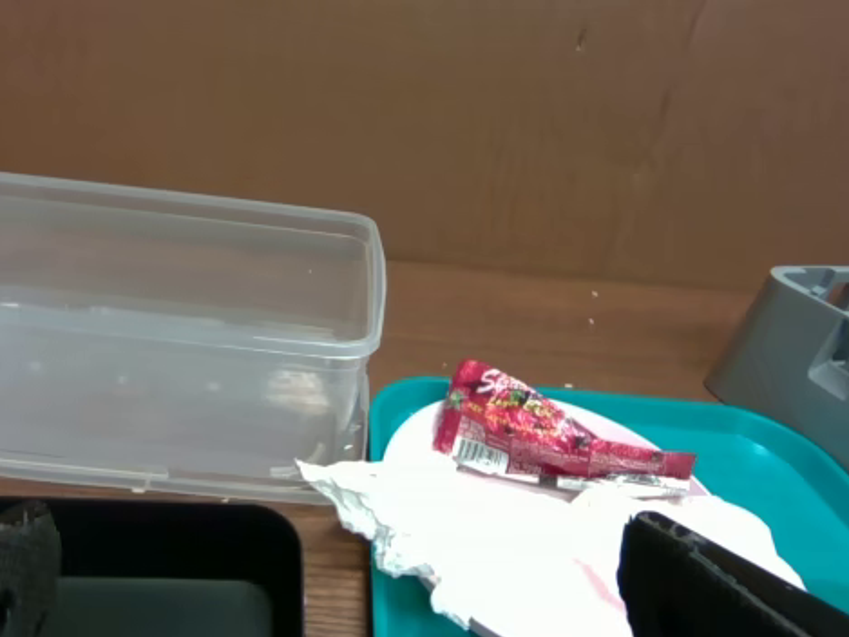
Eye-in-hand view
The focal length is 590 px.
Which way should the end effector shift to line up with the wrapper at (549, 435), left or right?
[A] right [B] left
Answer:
[A] right
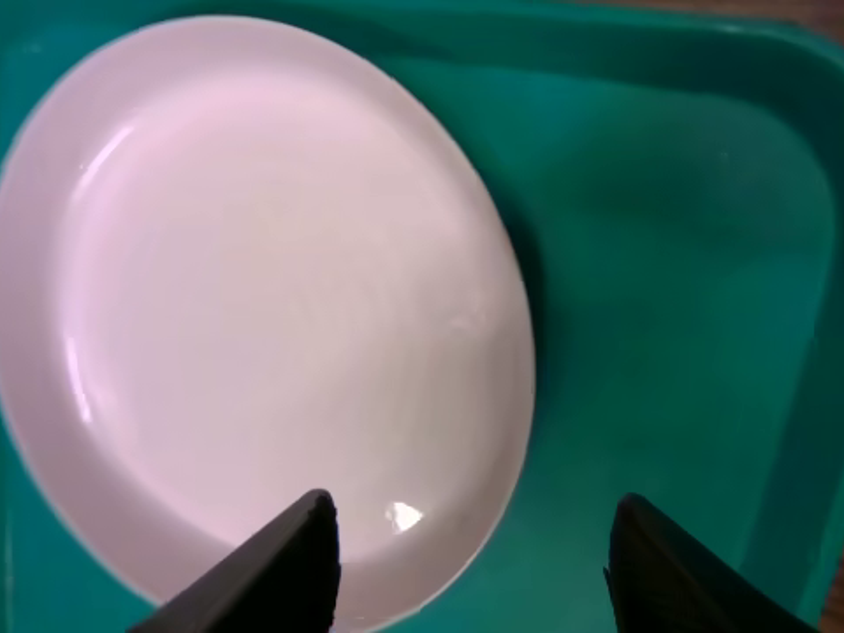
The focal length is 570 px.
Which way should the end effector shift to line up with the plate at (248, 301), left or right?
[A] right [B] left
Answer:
[B] left
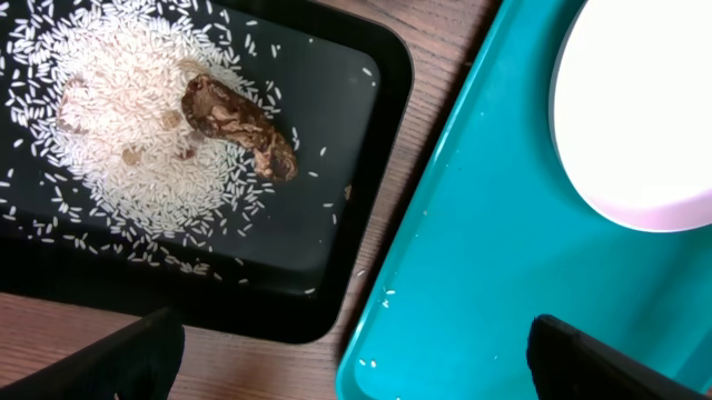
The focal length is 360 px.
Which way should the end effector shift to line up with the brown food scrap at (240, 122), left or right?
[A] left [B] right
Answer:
[A] left
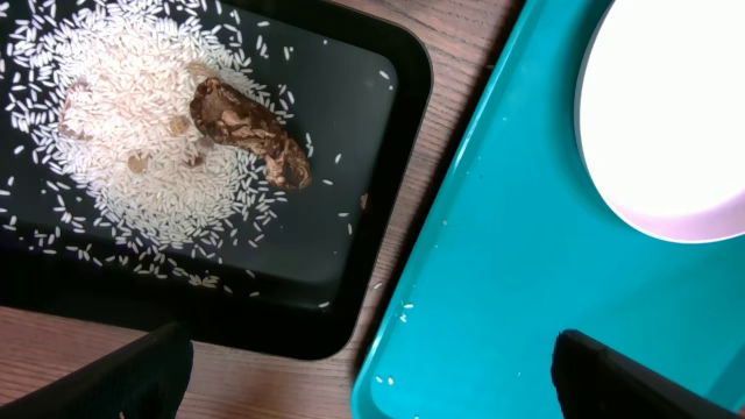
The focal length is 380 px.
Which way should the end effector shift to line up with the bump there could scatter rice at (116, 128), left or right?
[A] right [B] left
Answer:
[B] left
